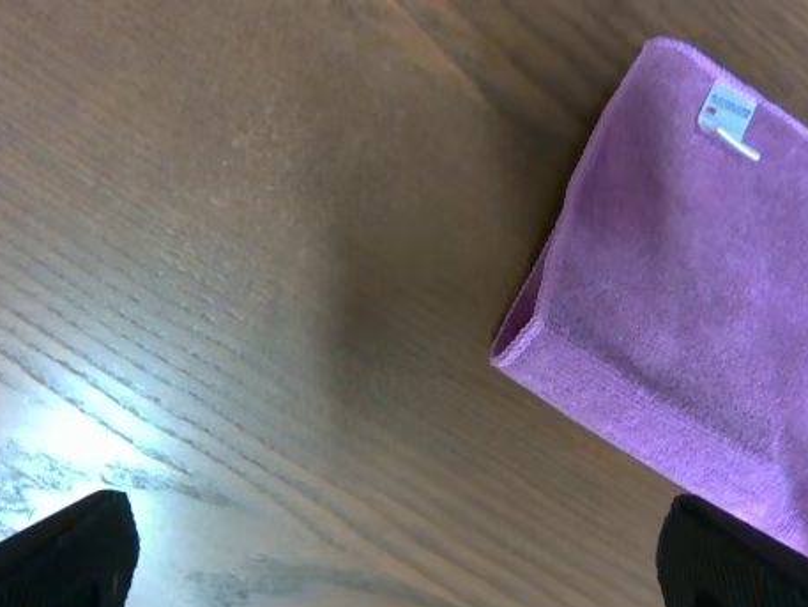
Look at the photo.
The cloth at <727, 326> lies ahead of the gripper tips, along the gripper axis, by 5.3 inches.
The horizontal offset in the image from the tool tip to the cloth at <727, 326> is 5.3 inches right.
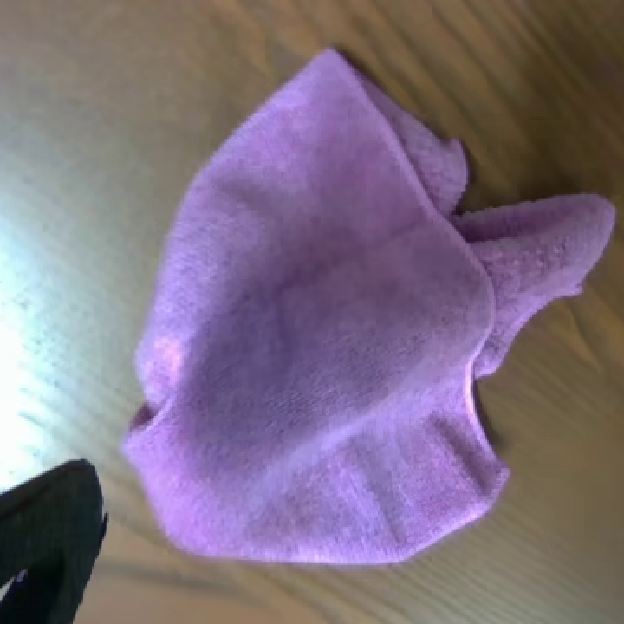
The cloth at <347, 297> lies ahead of the gripper tips, along the gripper axis, by 4.8 inches.
The horizontal offset in the image from the tool tip to the cloth at <347, 297> is 0.4 inches left.
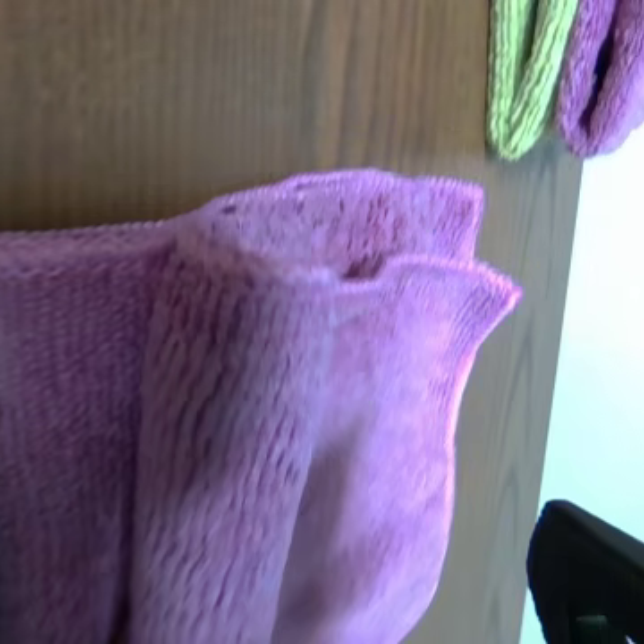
The lime-green cloth at <523, 70> lies ahead of the gripper tips, along the gripper axis, by 7.2 inches.
The horizontal offset in the image from the tool tip to the lime-green cloth at <523, 70> is 4.2 inches right.
